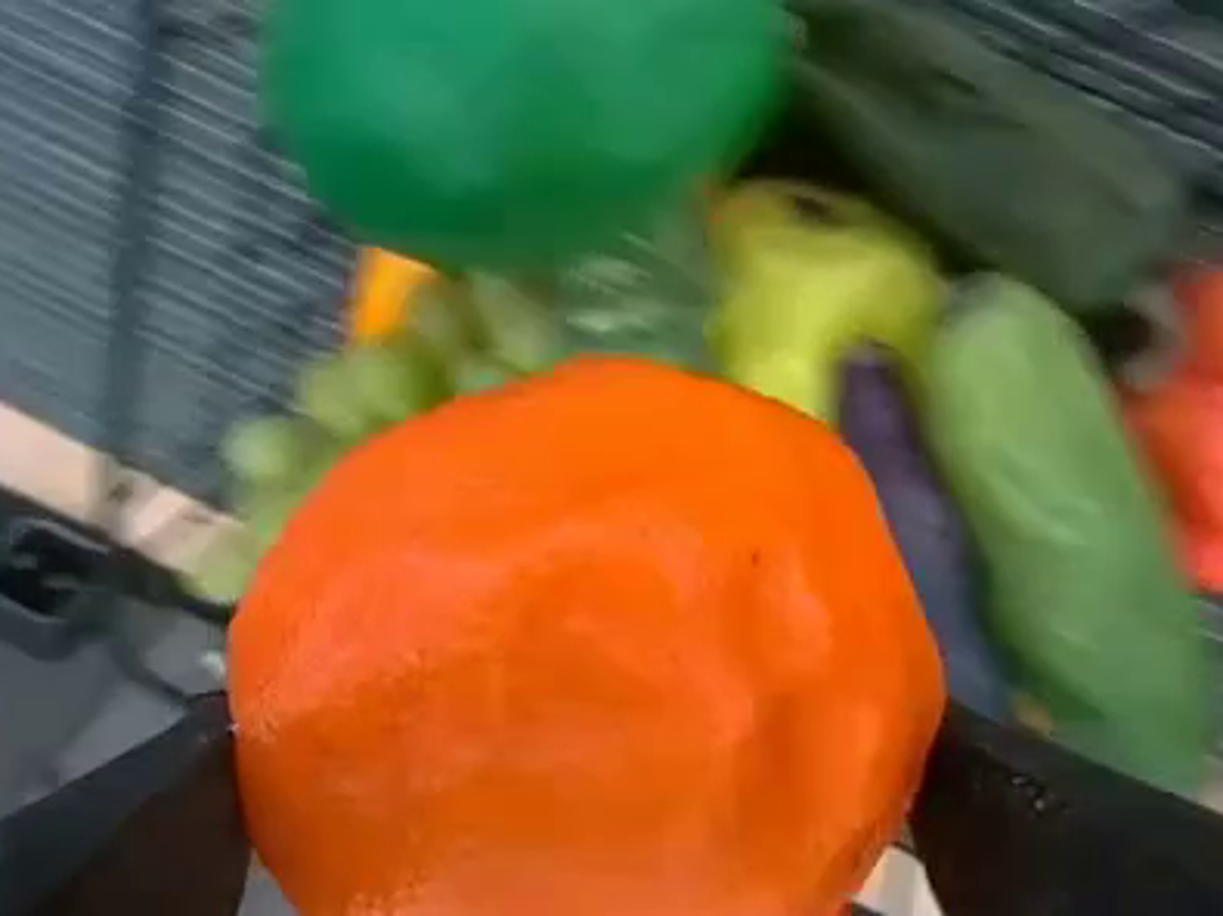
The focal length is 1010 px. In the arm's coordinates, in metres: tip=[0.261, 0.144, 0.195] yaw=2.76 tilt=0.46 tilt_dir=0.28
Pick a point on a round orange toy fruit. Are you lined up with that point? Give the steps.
Round orange toy fruit: at (589, 682)
Spot straight below the gripper: (592, 734)
Offset right in the picture ≈ 0.003 m
Offset up in the picture ≈ 0.023 m
Picture right, in the arm's axes = (cos(yaw), sin(yaw)) = (cos(2.76), sin(2.76)) = (-0.928, 0.372)
Picture up, in the arm's axes = (-sin(yaw), cos(yaw)) = (-0.372, -0.928)
Move = offset right · picture right + offset up · picture up = 0.003 · (-0.928, 0.372) + 0.023 · (-0.372, -0.928) = (-0.011, -0.020) m
Goal = tip + move = (0.261, 0.144) + (-0.011, -0.020) = (0.250, 0.124) m
Length of the move = √((-0.011)² + (-0.020)²) = 0.023 m
Lined up (within 0.02 m)? 0.023 ≥ 0.02, so no
